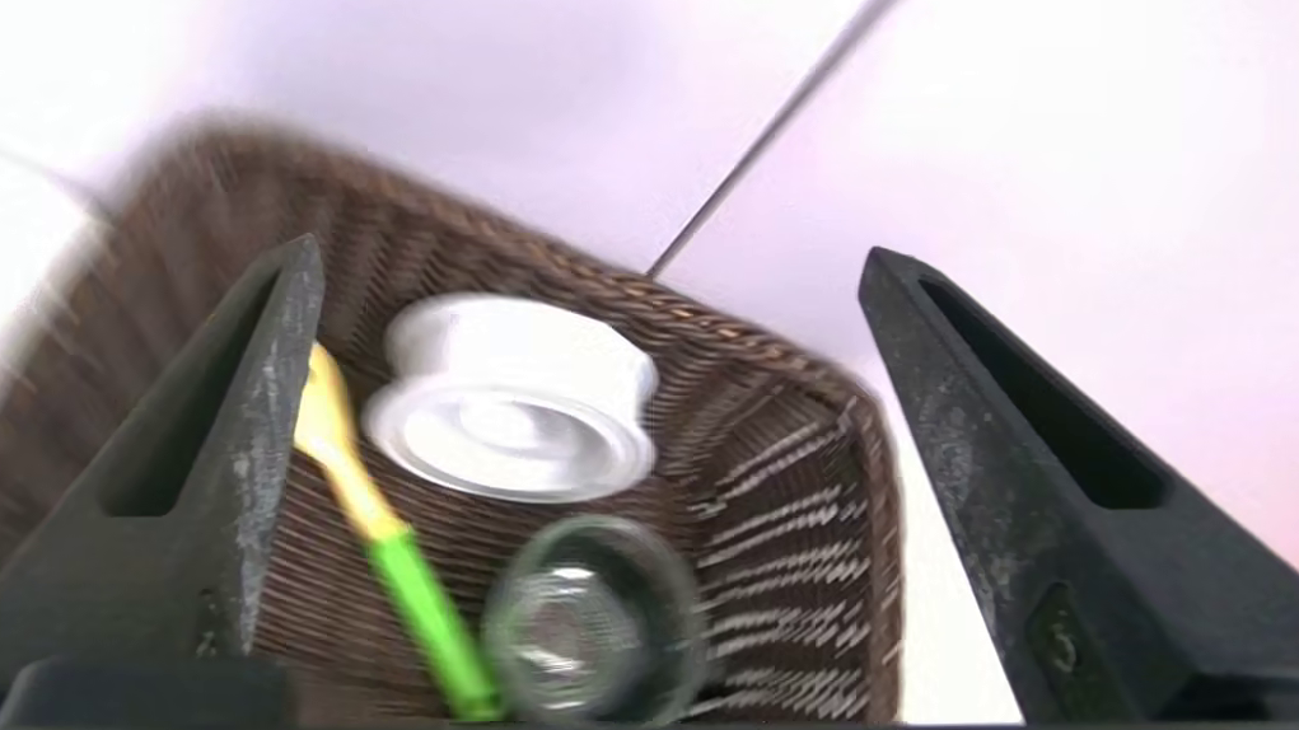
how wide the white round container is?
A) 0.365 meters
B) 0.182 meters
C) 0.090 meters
C
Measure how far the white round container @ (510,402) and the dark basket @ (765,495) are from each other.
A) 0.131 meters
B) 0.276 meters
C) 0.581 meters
A
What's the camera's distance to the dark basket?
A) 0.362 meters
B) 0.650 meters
A
